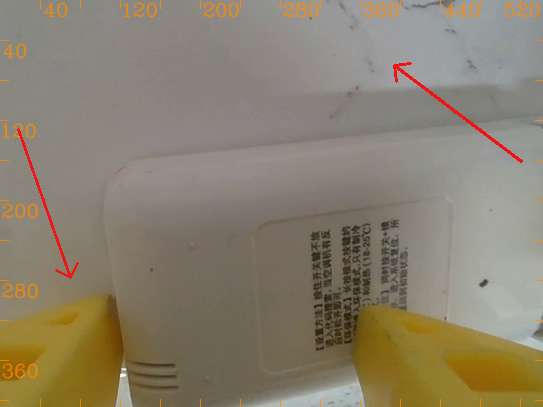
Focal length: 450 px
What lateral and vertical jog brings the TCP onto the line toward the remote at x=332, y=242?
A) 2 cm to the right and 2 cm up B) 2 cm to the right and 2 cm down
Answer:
A) 2 cm to the right and 2 cm up
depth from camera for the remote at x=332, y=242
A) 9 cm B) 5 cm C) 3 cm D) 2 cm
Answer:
A) 9 cm
